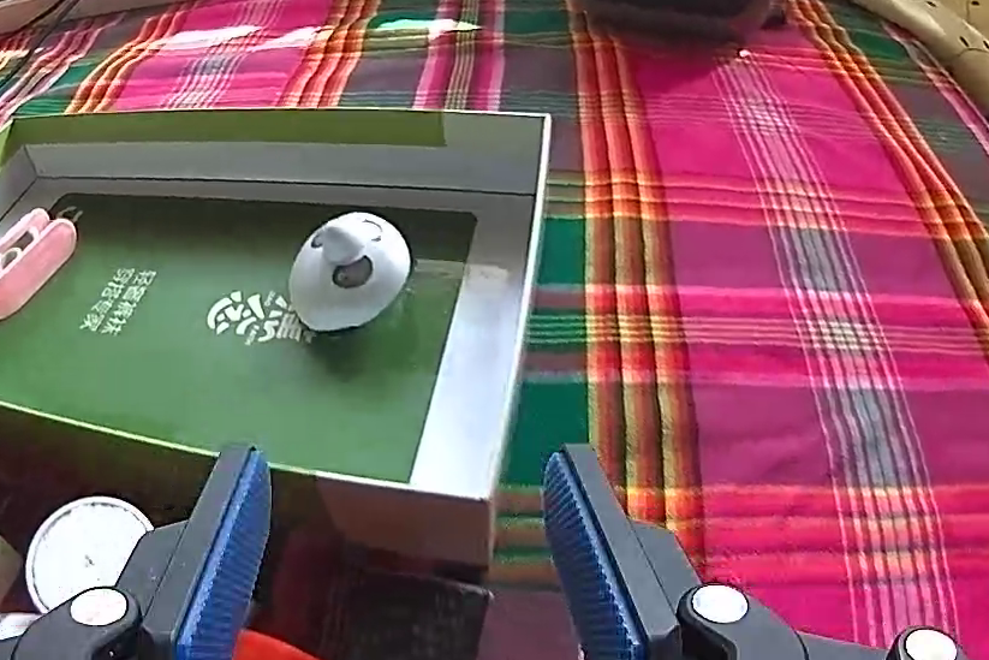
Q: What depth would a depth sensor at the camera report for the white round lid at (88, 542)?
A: About 15 cm.
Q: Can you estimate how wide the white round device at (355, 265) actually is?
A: About 4 cm.
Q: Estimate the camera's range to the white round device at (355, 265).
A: About 23 cm.
